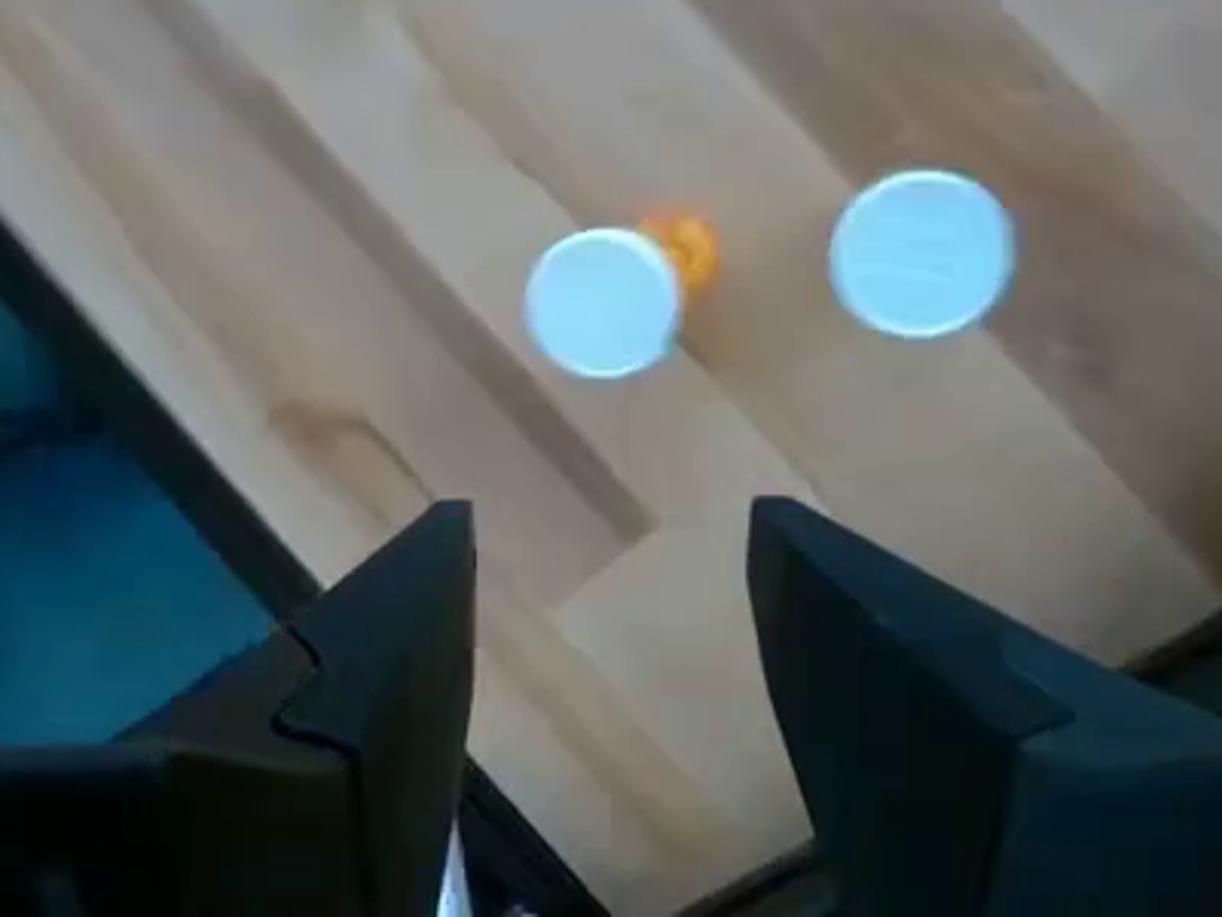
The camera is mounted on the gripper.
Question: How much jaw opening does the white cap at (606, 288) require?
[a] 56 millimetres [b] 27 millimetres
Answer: b

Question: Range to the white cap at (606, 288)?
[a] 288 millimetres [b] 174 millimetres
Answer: b

